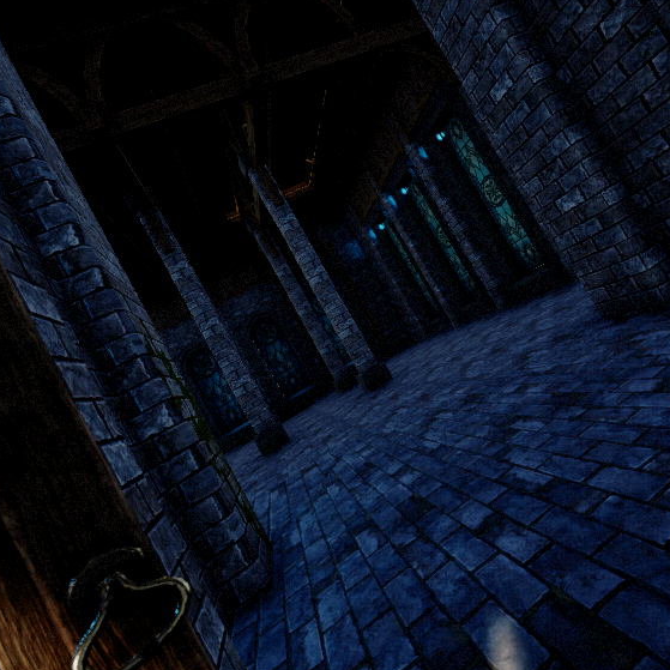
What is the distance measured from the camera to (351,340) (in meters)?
10.1

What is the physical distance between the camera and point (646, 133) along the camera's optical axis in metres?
3.40

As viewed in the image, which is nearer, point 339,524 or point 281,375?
point 339,524

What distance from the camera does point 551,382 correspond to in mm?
3498

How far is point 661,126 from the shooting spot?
3278 mm

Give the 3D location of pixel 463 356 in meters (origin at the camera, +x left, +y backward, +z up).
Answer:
(-2.53, -7.42, -0.42)

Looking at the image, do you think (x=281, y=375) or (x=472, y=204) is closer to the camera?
(x=472, y=204)

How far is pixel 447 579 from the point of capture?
184 cm

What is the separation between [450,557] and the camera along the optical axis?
1.98 metres

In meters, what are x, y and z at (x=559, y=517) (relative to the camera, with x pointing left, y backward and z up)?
(-1.08, -1.81, -0.88)

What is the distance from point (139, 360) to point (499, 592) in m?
2.59

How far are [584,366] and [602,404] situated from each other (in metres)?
0.98

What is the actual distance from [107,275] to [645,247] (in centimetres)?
494

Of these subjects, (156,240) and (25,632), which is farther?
(156,240)

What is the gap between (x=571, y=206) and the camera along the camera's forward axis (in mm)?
4125

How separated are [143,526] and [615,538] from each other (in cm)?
185

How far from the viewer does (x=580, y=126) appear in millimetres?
3819

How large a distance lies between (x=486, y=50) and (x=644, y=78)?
166 cm

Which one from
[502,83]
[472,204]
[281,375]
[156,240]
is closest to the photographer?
[502,83]

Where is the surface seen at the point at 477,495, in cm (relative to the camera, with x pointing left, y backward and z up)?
(-90, -239, -101)

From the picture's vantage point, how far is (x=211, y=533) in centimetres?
274

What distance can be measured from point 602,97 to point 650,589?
4.24m

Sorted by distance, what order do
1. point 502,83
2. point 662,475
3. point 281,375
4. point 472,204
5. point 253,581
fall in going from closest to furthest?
1. point 662,475
2. point 253,581
3. point 502,83
4. point 472,204
5. point 281,375
